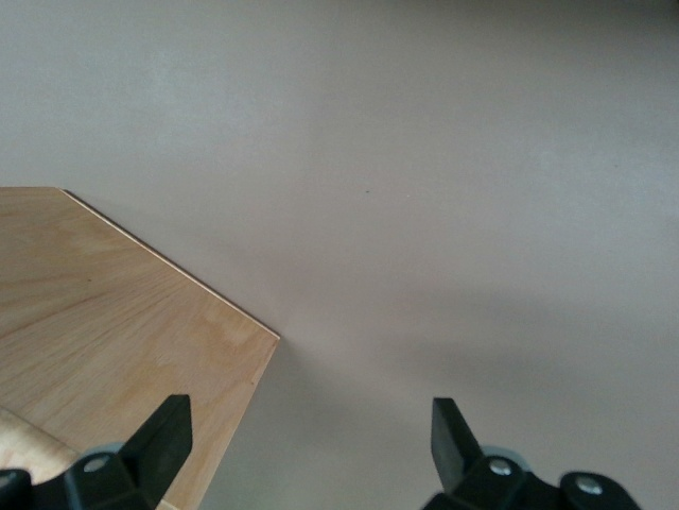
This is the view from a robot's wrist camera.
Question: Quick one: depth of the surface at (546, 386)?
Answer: About 57.7 centimeters.

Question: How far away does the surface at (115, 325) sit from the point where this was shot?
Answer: Around 41.6 centimeters.

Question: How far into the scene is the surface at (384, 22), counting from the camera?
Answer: About 48.5 centimeters from the camera.

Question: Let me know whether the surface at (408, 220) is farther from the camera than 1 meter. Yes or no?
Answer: No.

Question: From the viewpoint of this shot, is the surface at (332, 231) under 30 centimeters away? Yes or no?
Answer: No.

